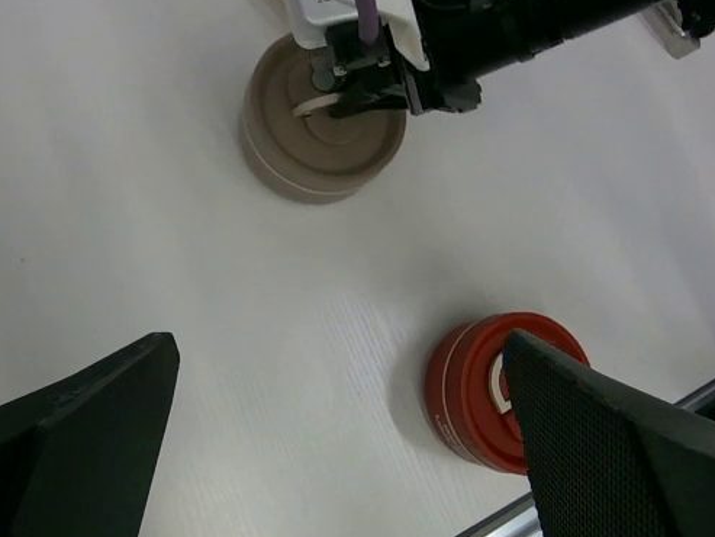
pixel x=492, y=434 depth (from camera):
39.4 centimeters
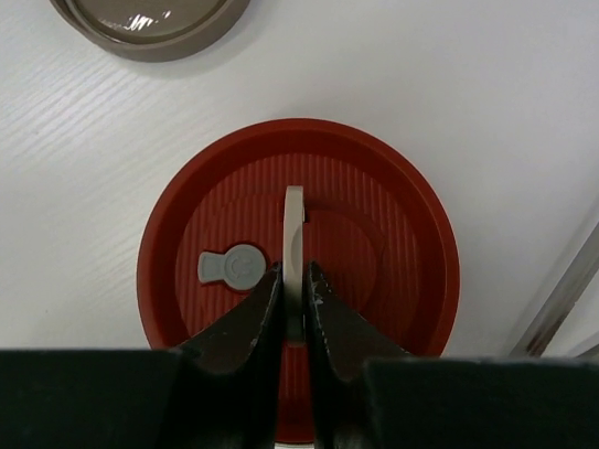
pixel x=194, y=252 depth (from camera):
17.3 centimeters
